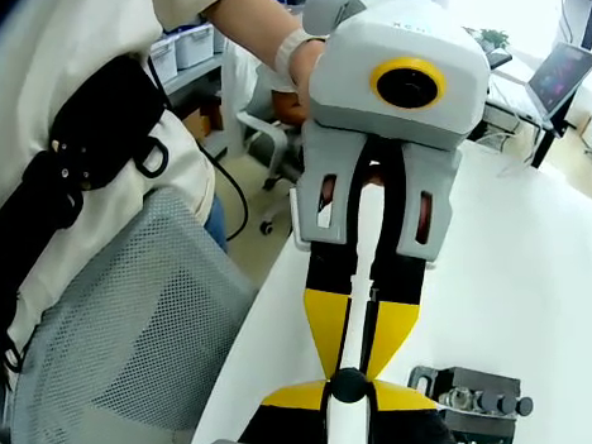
| proximity winner point (516, 316) vs point (487, 435) | point (487, 435) |
| nearest to cam (point (543, 368)|point (289, 119)) | point (543, 368) |
| real distance point (487, 435) to point (115, 214) (m) | 0.362 |
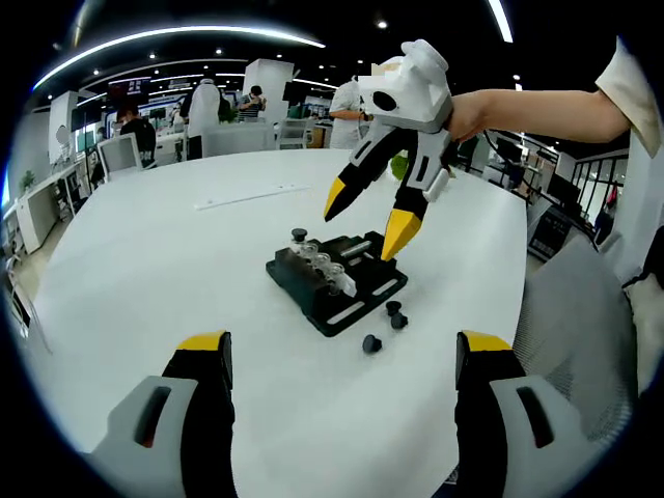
| proximity winner point (348, 204) vs point (231, 162) | point (348, 204) |
| nearest to cam (point (473, 103)|point (190, 399)) | point (190, 399) |
| real distance point (473, 103) to point (228, 150) (m) | 1.326 |
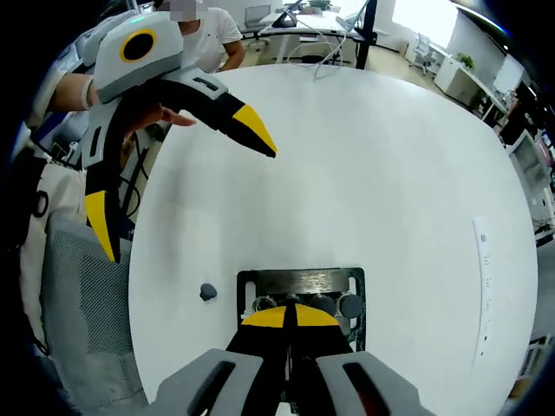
| proximity winner point (333, 271) vs point (318, 145) | point (333, 271) |
| nearest to cam (point (338, 118)|point (348, 236)) | point (348, 236) |
| real distance point (414, 235) to point (197, 303) (m) | 0.286 |
